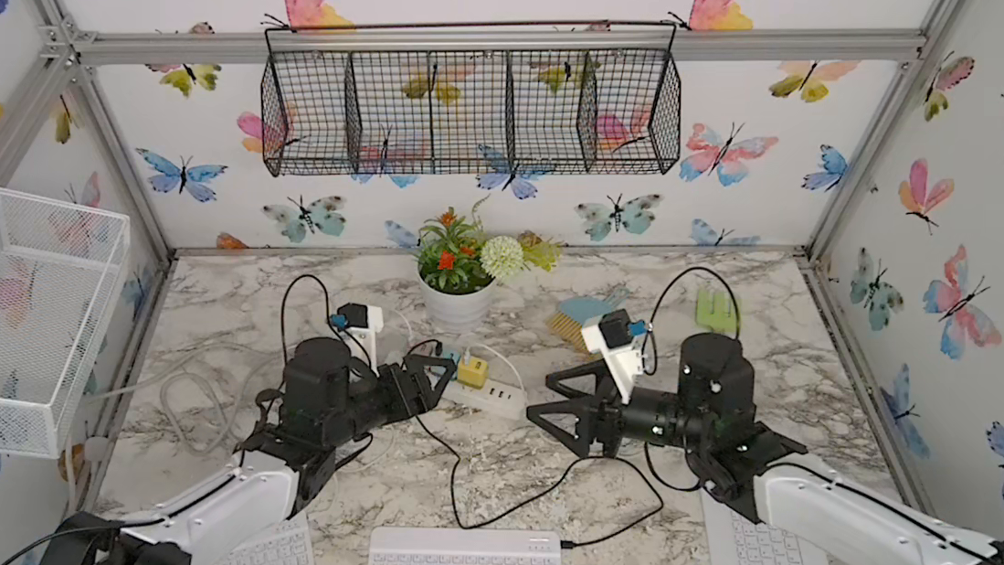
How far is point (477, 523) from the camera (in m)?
0.92
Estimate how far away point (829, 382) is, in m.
1.06
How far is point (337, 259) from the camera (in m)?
1.23
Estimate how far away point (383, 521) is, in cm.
91.9
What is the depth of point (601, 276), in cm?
120.3
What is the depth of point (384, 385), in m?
0.78
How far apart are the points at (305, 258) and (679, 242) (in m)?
0.68
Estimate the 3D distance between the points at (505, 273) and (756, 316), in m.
0.45
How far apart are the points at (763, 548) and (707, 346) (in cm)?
37.6
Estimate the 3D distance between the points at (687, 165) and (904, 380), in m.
0.47
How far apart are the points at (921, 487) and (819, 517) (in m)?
0.59
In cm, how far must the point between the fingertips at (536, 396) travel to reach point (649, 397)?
12.7
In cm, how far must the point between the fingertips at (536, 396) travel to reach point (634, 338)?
13.6
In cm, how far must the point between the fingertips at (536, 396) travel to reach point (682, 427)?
16.9
